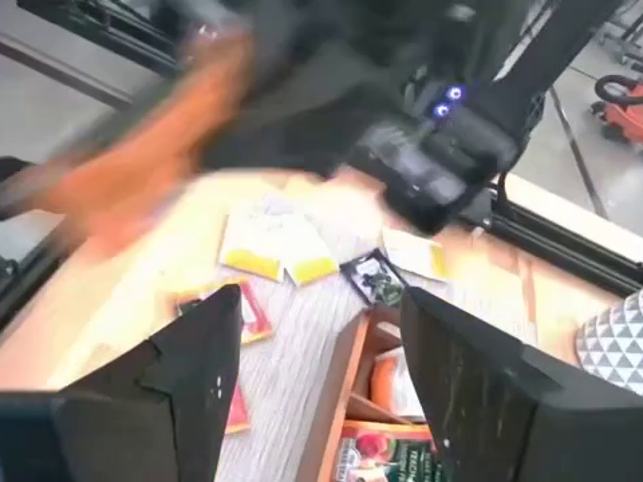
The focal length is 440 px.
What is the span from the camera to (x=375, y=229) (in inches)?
21.23

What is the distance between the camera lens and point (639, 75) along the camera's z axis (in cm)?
367.9

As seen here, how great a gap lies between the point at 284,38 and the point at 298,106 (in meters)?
0.032

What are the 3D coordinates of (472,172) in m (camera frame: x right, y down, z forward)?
(0.064, -0.030, 0.194)

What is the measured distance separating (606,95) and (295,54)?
14.126 feet

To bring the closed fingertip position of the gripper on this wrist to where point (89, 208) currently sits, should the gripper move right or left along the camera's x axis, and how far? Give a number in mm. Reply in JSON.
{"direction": "left", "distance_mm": 63}

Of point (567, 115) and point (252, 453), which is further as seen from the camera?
point (567, 115)

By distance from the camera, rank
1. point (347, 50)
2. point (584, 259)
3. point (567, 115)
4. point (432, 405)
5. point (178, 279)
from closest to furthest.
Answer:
point (432, 405) < point (347, 50) < point (178, 279) < point (584, 259) < point (567, 115)

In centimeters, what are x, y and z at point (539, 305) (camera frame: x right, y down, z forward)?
(26.9, 8.1, 56.6)

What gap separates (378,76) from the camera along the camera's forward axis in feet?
0.573

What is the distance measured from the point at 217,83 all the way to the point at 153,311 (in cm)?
27.1

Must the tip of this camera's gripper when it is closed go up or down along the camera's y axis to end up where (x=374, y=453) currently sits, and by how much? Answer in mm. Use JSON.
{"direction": "down", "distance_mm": 129}

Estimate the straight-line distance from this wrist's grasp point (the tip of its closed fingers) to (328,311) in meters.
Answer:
0.328

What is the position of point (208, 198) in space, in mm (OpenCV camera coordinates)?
(-124, -46, 467)

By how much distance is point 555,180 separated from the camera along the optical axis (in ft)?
9.393

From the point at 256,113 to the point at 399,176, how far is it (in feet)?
0.269

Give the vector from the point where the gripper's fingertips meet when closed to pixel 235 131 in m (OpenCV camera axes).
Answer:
(-0.030, -0.056, 0.037)

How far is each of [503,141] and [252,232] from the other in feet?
0.993

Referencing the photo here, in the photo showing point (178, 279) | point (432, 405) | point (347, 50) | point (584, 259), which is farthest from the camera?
point (584, 259)

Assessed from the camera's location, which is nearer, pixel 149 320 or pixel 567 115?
pixel 149 320

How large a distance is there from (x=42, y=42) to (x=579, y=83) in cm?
423.3

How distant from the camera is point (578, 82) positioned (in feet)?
13.385

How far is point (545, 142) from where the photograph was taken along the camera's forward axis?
3.169 metres

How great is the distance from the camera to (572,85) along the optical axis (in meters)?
4.048

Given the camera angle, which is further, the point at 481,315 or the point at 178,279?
the point at 481,315

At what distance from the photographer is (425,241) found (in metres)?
0.557

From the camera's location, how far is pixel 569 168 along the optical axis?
305.4 centimetres
